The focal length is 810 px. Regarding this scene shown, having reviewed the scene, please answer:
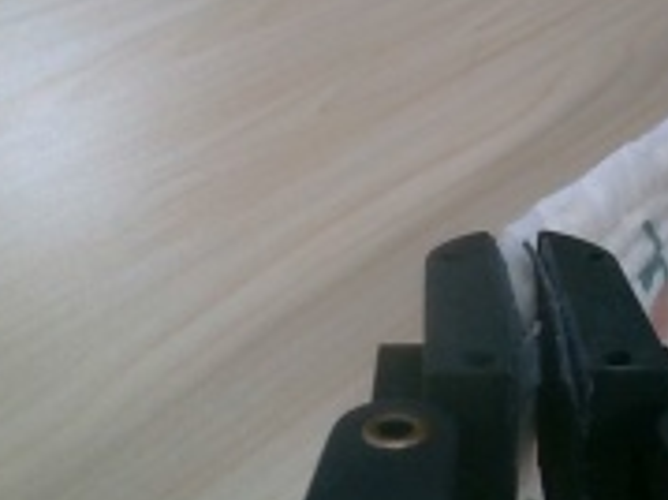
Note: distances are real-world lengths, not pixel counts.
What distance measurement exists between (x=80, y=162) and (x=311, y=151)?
8.4 centimetres

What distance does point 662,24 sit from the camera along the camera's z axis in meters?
0.40

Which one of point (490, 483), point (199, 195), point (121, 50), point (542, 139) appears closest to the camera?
point (490, 483)

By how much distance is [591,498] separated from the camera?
7.5 cm

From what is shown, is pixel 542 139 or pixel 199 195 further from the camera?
pixel 542 139

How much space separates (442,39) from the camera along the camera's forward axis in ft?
1.23

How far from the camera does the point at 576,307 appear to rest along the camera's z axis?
88mm

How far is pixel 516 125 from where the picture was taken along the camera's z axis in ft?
1.09

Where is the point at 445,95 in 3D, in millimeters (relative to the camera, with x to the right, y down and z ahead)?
(49, -67, 344)

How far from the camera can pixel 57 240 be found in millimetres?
277

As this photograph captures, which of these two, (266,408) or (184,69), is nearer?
(266,408)

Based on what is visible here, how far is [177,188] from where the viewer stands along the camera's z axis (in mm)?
298

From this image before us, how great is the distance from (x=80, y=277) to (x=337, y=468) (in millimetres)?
215

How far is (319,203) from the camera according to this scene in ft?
0.97

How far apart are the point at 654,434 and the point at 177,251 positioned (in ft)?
0.72

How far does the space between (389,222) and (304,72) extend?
9.5 centimetres

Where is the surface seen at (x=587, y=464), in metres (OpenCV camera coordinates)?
(0.024, 0.021, 0.075)

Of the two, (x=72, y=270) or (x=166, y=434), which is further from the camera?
(x=72, y=270)

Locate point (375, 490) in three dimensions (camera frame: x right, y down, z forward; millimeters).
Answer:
(3, 19, 64)

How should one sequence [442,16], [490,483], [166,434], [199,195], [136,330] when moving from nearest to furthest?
[490,483] < [166,434] < [136,330] < [199,195] < [442,16]

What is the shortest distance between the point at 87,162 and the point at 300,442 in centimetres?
14.0

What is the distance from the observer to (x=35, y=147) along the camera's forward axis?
0.31 m

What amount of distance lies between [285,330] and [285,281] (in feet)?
0.07
